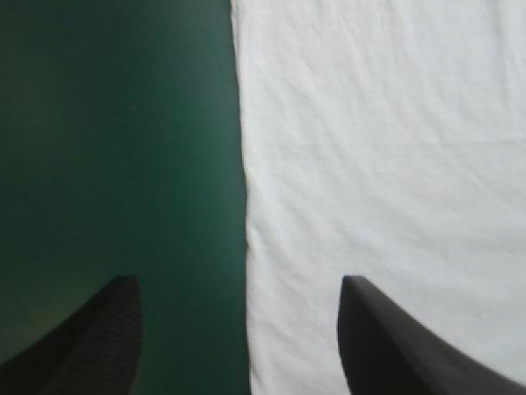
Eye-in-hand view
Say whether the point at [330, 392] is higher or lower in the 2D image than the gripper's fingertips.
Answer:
lower
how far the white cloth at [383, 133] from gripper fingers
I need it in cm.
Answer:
23.0 cm
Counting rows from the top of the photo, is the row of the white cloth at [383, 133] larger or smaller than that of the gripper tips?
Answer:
smaller
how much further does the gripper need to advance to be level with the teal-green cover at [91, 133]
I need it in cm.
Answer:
22.0 cm
